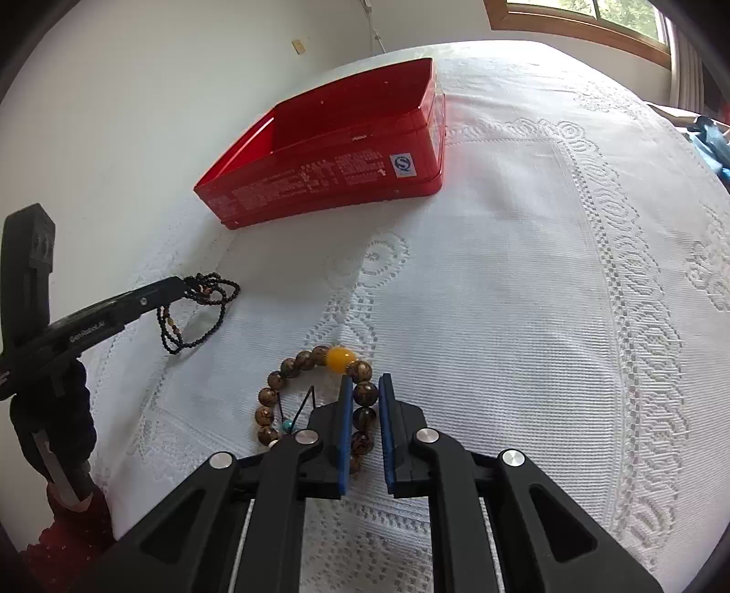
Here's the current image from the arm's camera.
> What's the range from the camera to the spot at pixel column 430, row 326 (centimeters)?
14.1 centimeters
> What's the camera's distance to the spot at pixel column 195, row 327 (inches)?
8.6 inches
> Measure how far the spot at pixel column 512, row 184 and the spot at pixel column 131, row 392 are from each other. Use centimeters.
40.9 centimeters
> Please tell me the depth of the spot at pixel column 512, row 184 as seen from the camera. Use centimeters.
16.8 centimeters
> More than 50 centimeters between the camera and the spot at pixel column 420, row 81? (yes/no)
No
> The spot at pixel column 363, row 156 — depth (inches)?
6.9 inches
